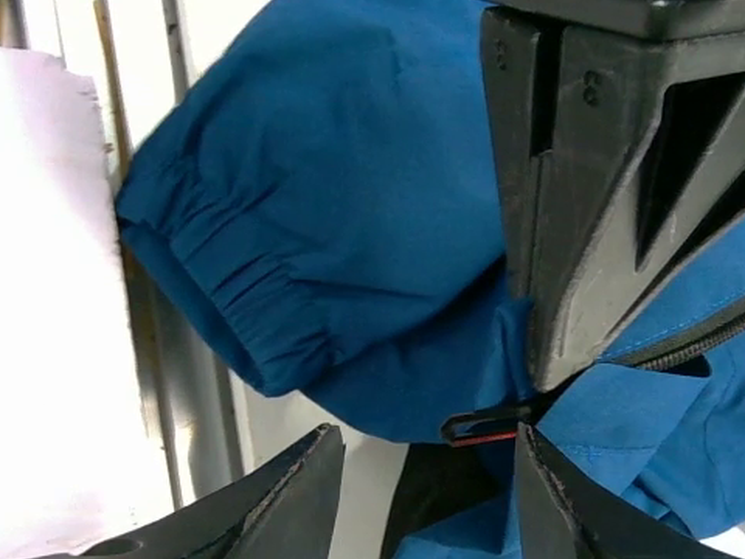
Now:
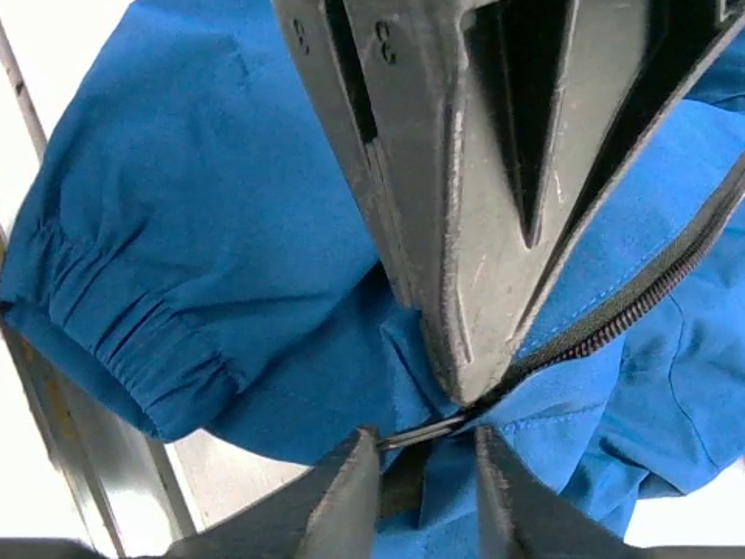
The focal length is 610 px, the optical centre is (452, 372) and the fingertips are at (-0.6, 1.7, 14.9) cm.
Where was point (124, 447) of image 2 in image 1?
[199, 386]
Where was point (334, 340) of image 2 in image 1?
[429, 339]
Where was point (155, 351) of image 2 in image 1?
[271, 312]
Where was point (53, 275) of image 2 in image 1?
[180, 211]
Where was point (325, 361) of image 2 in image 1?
[418, 355]
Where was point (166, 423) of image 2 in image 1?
[274, 381]
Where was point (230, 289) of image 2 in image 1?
[346, 271]
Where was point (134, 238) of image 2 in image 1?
[263, 198]
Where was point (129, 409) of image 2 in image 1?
[234, 355]
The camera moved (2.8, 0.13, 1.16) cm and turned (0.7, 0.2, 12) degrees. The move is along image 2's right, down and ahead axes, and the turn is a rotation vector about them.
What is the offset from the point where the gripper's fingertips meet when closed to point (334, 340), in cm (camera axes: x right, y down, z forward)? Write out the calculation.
In image 1: (429, 339)
Lens distortion: small
Corrected for the turn = (429, 339) rotated by (-0.7, -0.2, -12) degrees = (421, 352)
Parallax in x = 421 - 334 = 87 px
Pixels from centre = 421 - 452 = -31 px
Depth = (focal length * move right - pixels from centre * move ahead) / parallax = (610 * 2.8 - (-31) * 1.16) / 87 = (1708 - (-35.96)) / 87 = 1743.96 / 87 = 20.0 cm
Right of the camera = (x - centre x) * depth / focal length = (334 - 452) * 20.0 / 610 = -3.9 cm
Down from the camera = (y - centre y) * depth / focal length = (340 - 372) * 20.0 / 610 = -1.0 cm
From the fingertips = (right, down, depth) - fingertips = (-3.9, -1.0, 20.0) - (-0.6, 1.7, 14.9) = (-3.3, -2.7, 5.1) cm
Between the fingers? no
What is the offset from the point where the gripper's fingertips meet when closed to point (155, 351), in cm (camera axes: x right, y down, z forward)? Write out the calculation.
In image 1: (271, 312)
Lens distortion: small
Corrected for the turn = (271, 312) rotated by (-0.7, -0.2, -12) degrees = (261, 359)
Parallax in x = 261 - 155 = 106 px
Pixels from centre = 261 - 452 = -191 px
Depth = (focal length * move right - pixels from centre * move ahead) / parallax = (610 * 2.8 - (-191) * 1.16) / 106 = (1708 - (-221.56)) / 106 = 1929.56 / 106 = 18.2 cm
Right of the camera = (x - centre x) * depth / focal length = (155 - 452) * 18.2 / 610 = -8.9 cm
Down from the camera = (y - centre y) * depth / focal length = (351 - 372) * 18.2 / 610 = -0.6 cm
From the fingertips = (right, down, depth) - fingertips = (-8.9, -0.6, 18.2) - (-0.6, 1.7, 14.9) = (-8.3, -2.3, 3.3) cm
Between the fingers? no
